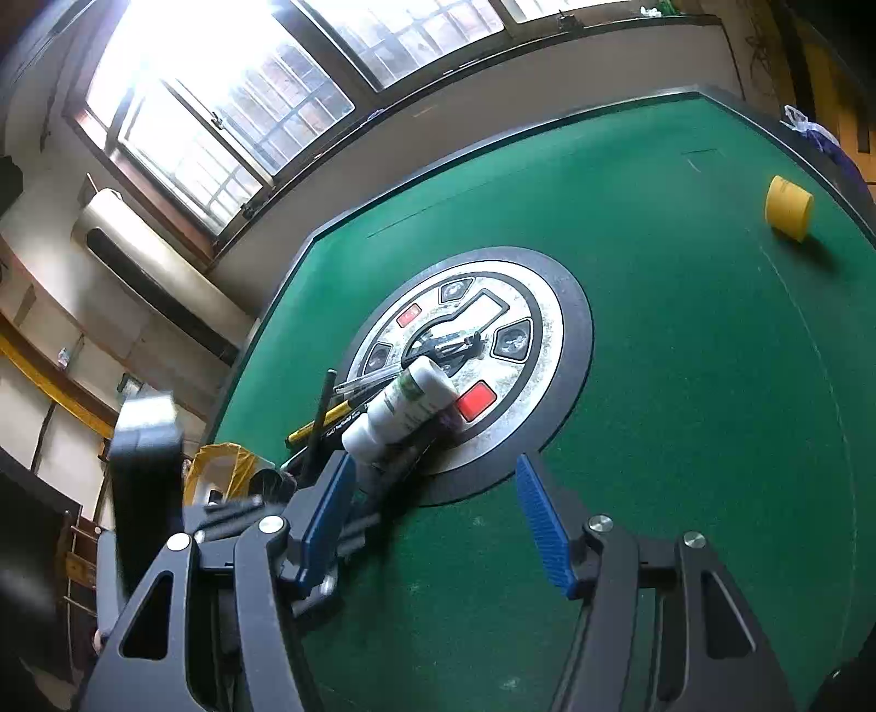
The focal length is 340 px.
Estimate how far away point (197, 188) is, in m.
1.39
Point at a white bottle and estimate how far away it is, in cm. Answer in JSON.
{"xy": [421, 391], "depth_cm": 18.9}
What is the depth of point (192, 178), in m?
1.32
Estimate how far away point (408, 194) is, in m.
0.51
